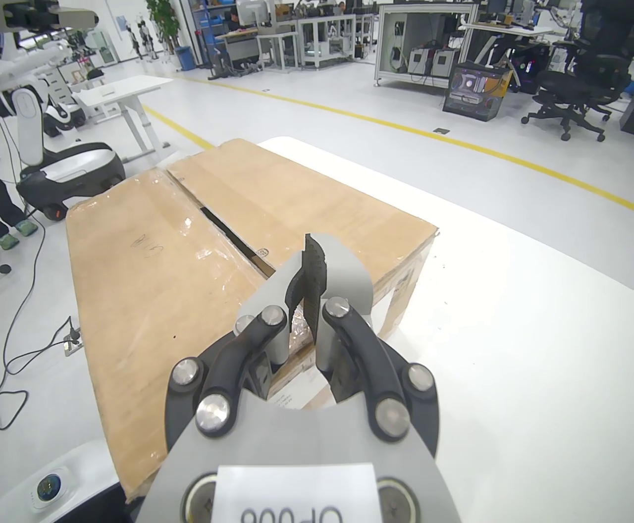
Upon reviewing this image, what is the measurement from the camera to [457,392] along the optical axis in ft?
0.806

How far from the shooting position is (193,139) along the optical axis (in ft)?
8.015

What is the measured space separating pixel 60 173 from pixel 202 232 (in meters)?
2.120

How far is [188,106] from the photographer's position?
3.341m

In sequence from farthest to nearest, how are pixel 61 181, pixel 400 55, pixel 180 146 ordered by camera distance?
pixel 400 55 > pixel 180 146 > pixel 61 181

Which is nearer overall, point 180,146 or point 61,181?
point 61,181

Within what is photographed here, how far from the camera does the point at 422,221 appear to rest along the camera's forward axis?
188 mm

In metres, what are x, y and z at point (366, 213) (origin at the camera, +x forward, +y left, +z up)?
(0.200, -0.050, 0.035)

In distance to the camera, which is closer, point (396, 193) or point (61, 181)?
point (396, 193)

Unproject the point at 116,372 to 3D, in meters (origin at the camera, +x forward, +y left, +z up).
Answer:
(0.132, 0.109, -0.067)

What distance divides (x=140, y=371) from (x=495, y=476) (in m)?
0.306

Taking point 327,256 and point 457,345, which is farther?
point 457,345

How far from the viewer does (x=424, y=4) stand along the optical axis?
233.8cm

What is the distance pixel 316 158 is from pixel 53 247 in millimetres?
1863

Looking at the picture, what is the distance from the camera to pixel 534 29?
195.7cm

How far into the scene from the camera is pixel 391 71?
298.2cm

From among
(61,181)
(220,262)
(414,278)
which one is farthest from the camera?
(61,181)

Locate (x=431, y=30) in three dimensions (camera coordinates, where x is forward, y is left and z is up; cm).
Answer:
(266.1, -154.3, 276.9)

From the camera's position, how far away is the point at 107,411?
119 millimetres

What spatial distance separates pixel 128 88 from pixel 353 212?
2242 millimetres

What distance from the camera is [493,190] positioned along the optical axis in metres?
1.450

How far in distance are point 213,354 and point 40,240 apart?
2292mm

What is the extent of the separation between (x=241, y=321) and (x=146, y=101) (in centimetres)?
525.4
